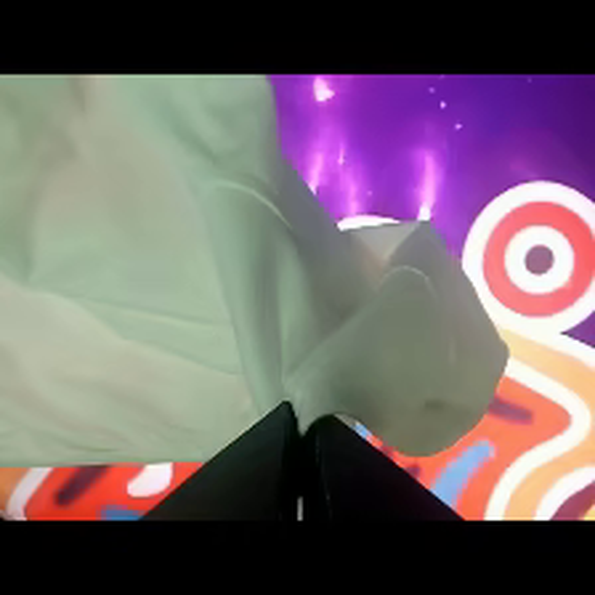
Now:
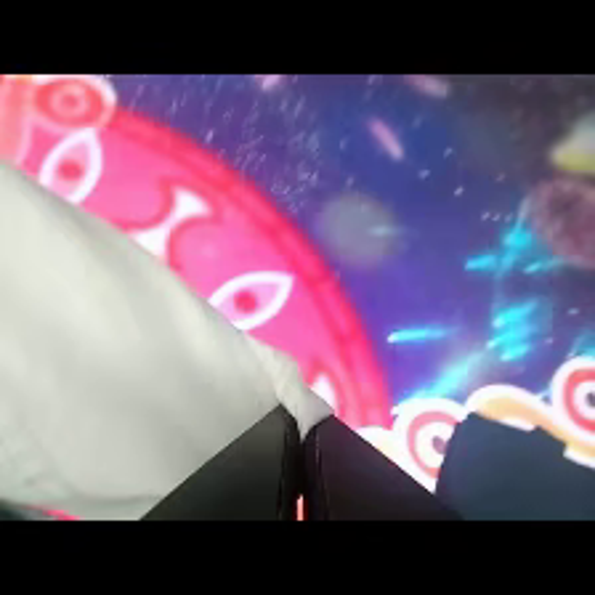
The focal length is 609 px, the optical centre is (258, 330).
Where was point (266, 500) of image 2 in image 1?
on the gripper
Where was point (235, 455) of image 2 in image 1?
on the gripper
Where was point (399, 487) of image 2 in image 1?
on the gripper
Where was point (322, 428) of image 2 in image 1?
on the gripper
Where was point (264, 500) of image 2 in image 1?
on the gripper
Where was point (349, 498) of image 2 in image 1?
on the gripper
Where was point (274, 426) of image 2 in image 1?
on the gripper
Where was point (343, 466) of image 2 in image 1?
on the gripper
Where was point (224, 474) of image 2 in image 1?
on the gripper
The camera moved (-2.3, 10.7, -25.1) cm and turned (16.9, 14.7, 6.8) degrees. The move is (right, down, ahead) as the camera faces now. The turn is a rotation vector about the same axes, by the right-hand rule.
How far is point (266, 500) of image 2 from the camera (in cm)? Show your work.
Match in image 1: it moves with the camera, so can't triangulate
Depth by eye ≈ 10.9 cm
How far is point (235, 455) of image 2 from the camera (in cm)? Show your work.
Match in image 1: it moves with the camera, so can't triangulate
Depth by eye ≈ 12.4 cm
